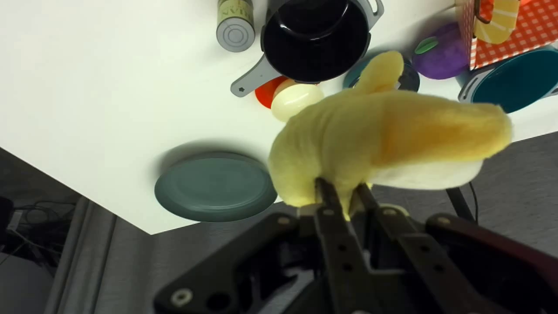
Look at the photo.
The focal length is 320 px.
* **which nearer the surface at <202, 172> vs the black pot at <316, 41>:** the black pot at <316, 41>
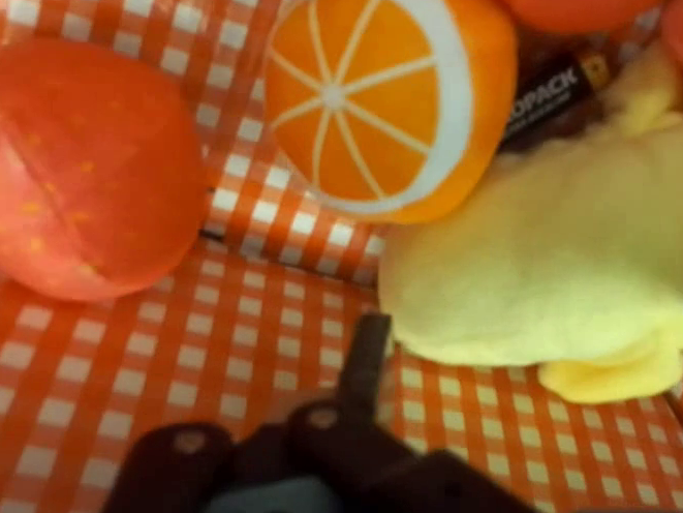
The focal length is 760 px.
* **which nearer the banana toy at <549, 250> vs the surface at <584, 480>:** the banana toy at <549, 250>
